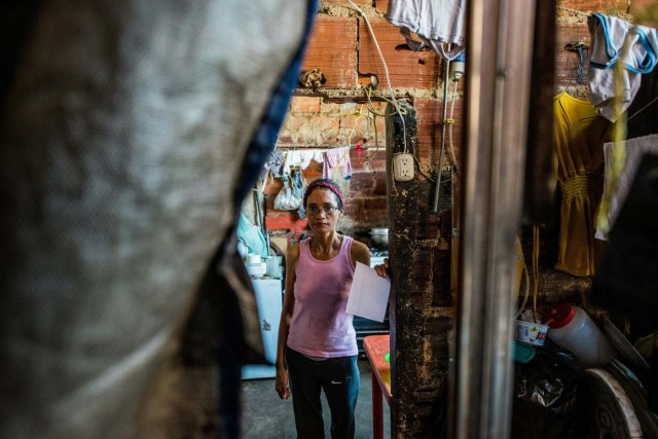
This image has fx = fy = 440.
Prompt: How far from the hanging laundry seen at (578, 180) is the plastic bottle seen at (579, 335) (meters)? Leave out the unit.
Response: 0.54

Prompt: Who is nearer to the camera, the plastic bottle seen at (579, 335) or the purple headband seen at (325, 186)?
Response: plastic bottle

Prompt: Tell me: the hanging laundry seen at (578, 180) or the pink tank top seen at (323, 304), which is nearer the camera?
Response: hanging laundry

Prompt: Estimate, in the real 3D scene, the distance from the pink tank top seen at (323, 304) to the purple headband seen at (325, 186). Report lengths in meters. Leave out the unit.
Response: 0.54

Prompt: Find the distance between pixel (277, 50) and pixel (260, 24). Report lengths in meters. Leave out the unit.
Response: 0.03

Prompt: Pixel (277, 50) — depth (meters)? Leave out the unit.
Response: 0.46

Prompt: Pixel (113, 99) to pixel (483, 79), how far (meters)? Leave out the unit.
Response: 0.40

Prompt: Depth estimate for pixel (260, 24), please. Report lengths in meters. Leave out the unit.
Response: 0.45

